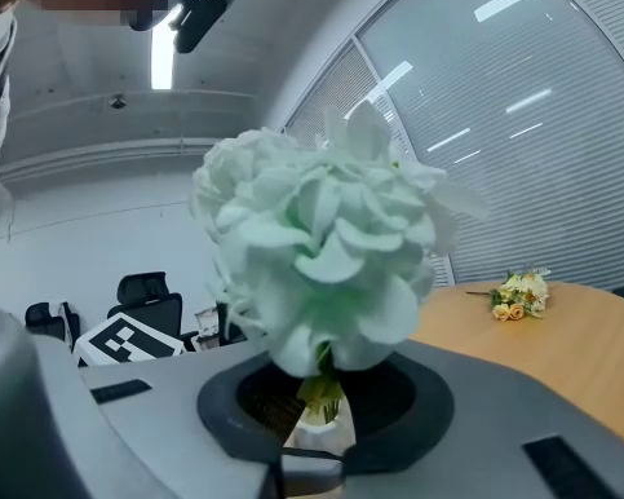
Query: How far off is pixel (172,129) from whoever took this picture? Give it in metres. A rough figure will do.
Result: roughly 2.13 metres
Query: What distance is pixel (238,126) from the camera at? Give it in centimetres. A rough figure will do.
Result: roughly 255 centimetres
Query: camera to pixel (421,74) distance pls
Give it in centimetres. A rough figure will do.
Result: roughly 66 centimetres
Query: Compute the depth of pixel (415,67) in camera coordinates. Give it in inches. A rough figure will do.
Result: roughly 26 inches
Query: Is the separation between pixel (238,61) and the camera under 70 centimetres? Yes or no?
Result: no
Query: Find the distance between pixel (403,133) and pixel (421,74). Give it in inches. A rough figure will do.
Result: roughly 13 inches
